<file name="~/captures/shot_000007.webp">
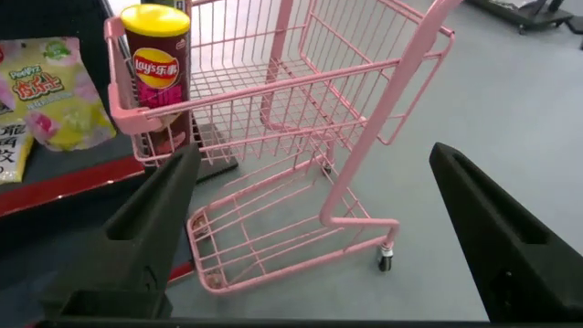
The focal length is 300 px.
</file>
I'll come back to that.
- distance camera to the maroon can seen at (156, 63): 33.0 centimeters
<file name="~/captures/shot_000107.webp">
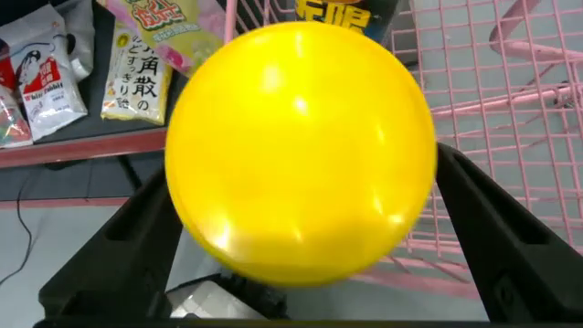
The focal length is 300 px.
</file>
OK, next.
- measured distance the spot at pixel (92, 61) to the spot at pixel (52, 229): 91.9 centimeters
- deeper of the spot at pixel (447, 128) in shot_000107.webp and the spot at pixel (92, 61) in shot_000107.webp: the spot at pixel (447, 128) in shot_000107.webp
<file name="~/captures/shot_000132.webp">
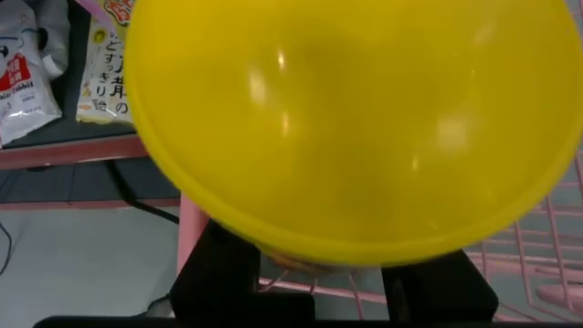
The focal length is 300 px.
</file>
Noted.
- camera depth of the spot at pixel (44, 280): 106.0 centimeters
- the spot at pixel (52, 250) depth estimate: 106.9 centimeters
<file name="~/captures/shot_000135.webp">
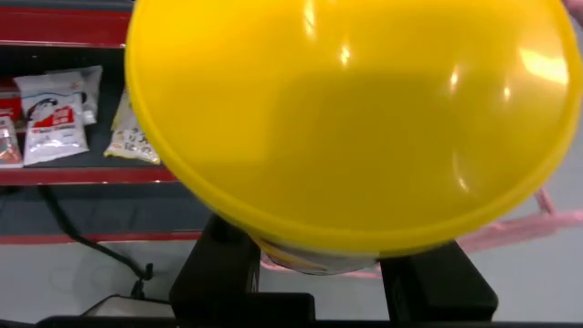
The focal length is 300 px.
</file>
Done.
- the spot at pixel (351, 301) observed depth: 109.5 centimeters
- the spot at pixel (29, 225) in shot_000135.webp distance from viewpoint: 102.6 centimeters
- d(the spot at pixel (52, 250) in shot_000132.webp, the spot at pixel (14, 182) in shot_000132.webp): 27.7 centimeters
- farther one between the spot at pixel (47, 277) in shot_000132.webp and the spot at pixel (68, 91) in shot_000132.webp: the spot at pixel (47, 277) in shot_000132.webp
